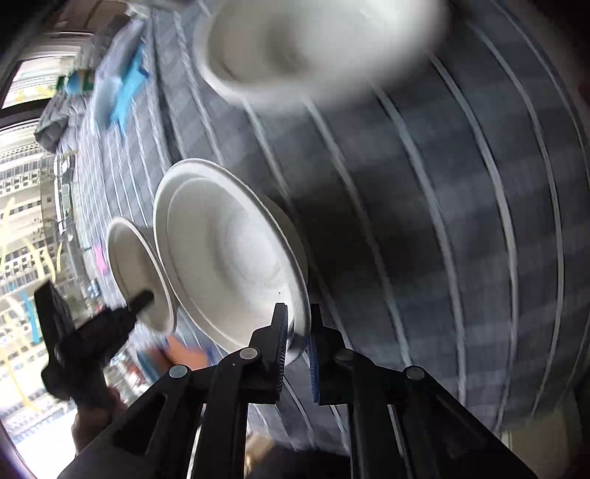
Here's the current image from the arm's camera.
The point at (382, 321) is at a depth of 14 cm.
The distance from the camera to the point at (113, 150) is 25 cm.
Comparing the point at (303, 119) and the point at (157, 97), the smaller distance from the camera belongs to the point at (303, 119).
In this image, the depth of the point at (408, 282) is roughly 13 cm.
From the point at (157, 97) to the point at (299, 144) it is 20 cm.
